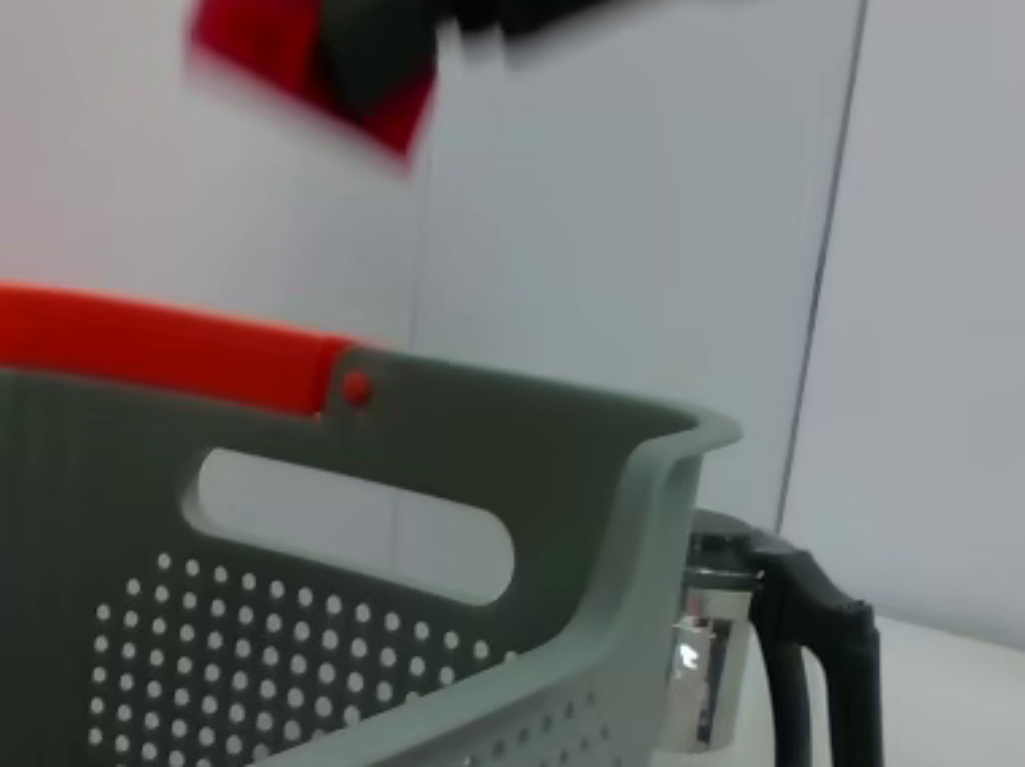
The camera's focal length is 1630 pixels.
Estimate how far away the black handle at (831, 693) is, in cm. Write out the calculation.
Physical span ≈ 3.7 cm
Edge pixels: (773, 700), (877, 689)
Span in the image = √((877 - 773)² + (700 - 689)²) = 105 px
Depth = focal length × physical span / span in the image = 1630 × 3.7 / 105 = 57.4 cm
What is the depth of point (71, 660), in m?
0.498
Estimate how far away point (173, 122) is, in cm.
54.6
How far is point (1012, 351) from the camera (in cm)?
89.9
